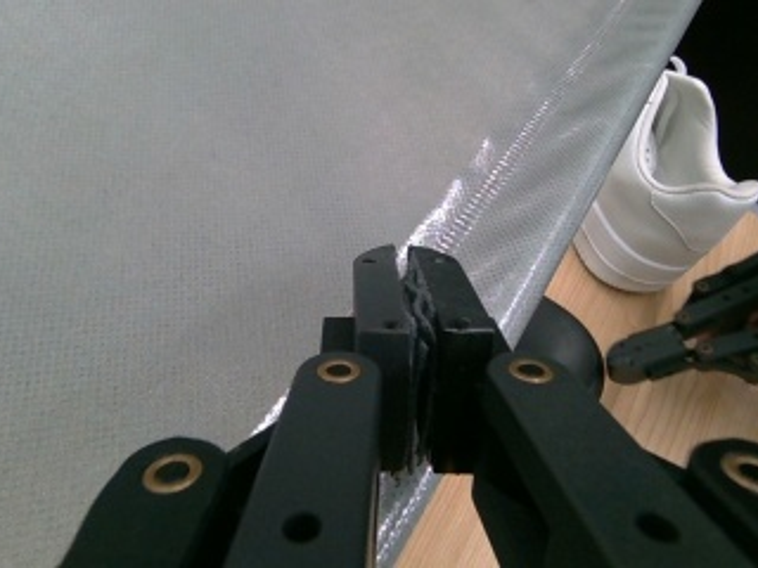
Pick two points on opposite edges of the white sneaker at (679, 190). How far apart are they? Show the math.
Physical size ≈ 12.9 cm
Edges: (626, 290), (715, 126)
Apparent size = √((715 − 626)² + (290 − 126)²) = 187 px
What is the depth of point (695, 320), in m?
0.28
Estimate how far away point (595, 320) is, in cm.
37.1
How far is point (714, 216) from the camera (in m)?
0.32
